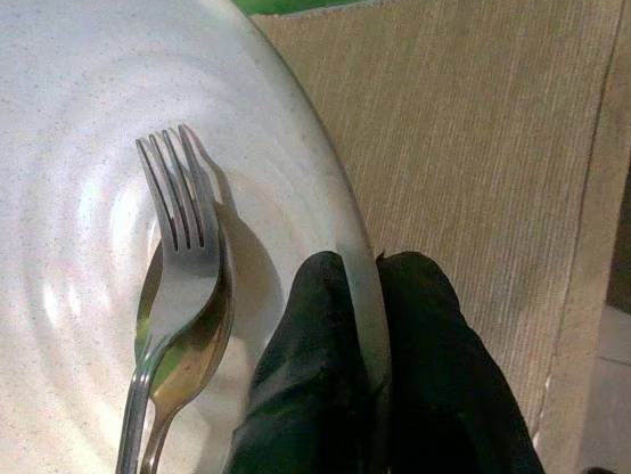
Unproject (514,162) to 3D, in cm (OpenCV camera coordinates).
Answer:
(6.7, -2.5, 15.3)

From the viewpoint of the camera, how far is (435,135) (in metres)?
0.172

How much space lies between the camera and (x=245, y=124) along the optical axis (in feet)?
0.388

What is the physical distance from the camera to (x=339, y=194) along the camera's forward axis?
2.62 inches

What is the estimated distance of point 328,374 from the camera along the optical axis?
6.2 cm

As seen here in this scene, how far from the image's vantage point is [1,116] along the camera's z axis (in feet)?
0.446

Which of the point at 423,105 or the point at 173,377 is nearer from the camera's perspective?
the point at 173,377

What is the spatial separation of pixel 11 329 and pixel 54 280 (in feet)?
0.069

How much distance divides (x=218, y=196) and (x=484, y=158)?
9.1cm

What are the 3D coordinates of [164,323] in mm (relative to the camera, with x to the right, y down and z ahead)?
(-44, 25, 136)

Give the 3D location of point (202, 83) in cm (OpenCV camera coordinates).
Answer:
(-2.9, -3.9, 11.8)

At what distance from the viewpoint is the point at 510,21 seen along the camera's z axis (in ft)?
0.543

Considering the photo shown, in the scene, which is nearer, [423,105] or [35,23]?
[35,23]

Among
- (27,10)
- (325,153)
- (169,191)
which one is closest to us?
(325,153)

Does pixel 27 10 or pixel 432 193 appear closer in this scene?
pixel 27 10

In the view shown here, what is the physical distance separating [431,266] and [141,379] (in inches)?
3.63

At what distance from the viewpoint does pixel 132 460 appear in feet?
0.454

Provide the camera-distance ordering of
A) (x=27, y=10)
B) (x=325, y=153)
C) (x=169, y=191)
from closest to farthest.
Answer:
(x=325, y=153) → (x=27, y=10) → (x=169, y=191)

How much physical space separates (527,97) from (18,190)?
0.171m

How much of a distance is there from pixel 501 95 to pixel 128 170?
0.427 feet

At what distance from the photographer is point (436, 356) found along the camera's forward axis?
0.062m

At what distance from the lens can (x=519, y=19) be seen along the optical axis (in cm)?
16.4
